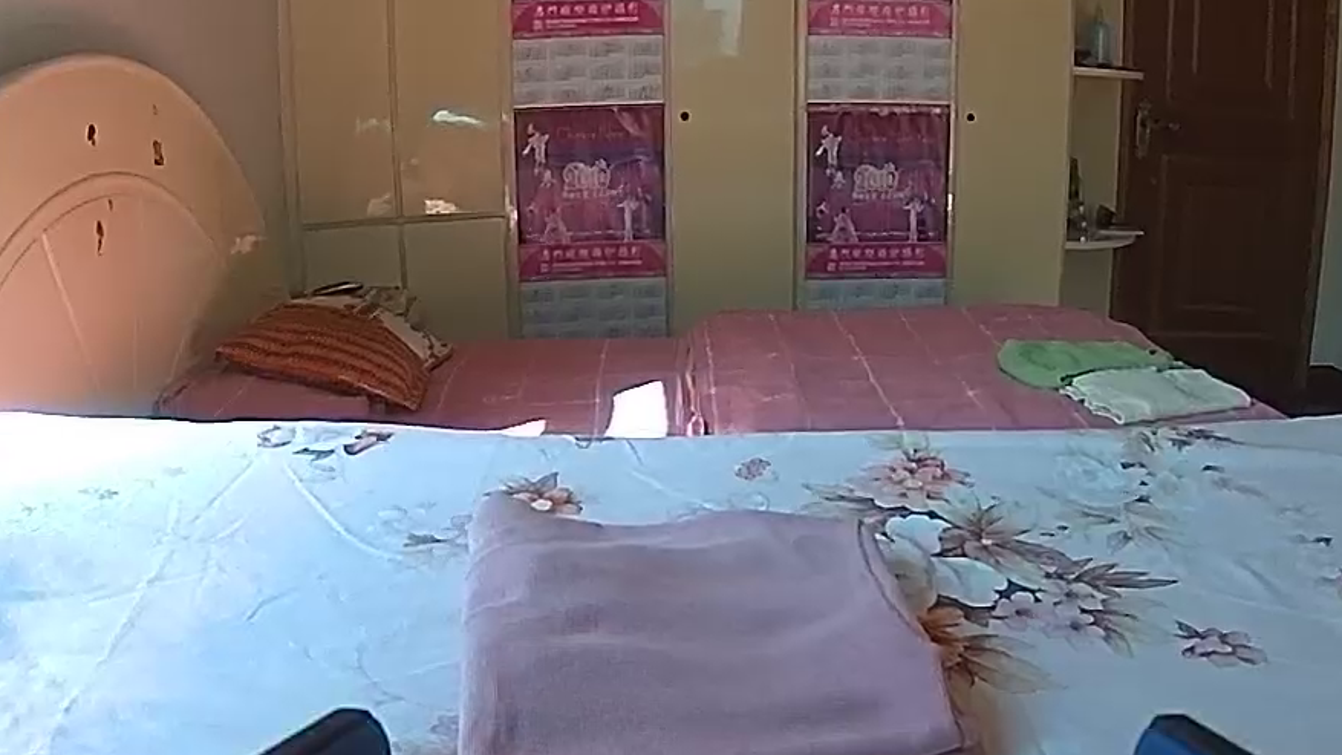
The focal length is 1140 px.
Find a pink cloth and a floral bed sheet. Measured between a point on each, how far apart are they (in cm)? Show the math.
Pink cloth: pixel (698, 662), depth ≈ 56.9 cm
Floral bed sheet: pixel (1257, 578), depth ≈ 71.1 cm
Gap in the image plane ≈ 36.2 cm
Depth gap = 71.1 − 56.9 = 14.2 cm
Total distance = √(gap in the image plane² + depth gap²) = √(36.2² + 14.2²) = 38.9 cm
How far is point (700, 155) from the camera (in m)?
2.864
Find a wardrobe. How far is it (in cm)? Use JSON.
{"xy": [736, 26], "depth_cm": 276.0}
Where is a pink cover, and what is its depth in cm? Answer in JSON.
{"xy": [798, 371], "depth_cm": 203.8}
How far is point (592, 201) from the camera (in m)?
2.864
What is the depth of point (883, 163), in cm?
292.8
